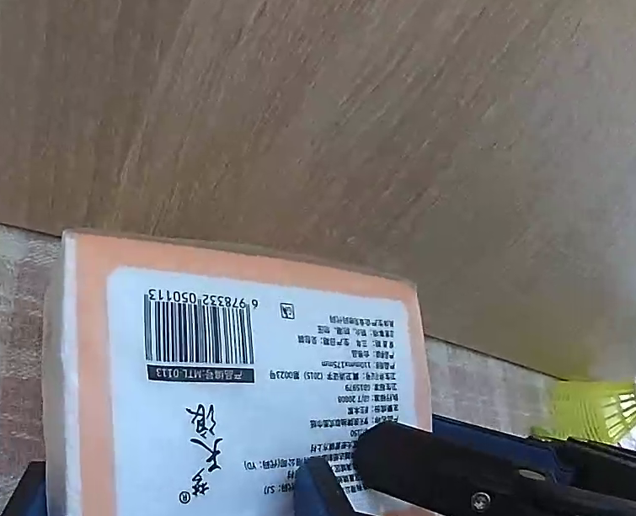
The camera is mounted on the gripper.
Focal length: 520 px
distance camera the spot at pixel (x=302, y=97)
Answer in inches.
Estimated at 5.3 in.
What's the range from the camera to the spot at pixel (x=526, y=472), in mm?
The depth is 101 mm.
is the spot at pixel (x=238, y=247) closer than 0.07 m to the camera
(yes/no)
No
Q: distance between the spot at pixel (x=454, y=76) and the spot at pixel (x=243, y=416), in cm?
I'd say 10.6 cm.
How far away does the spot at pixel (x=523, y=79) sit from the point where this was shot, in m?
Depth: 0.140 m.
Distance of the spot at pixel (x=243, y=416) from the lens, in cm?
Its depth is about 10.2 cm.
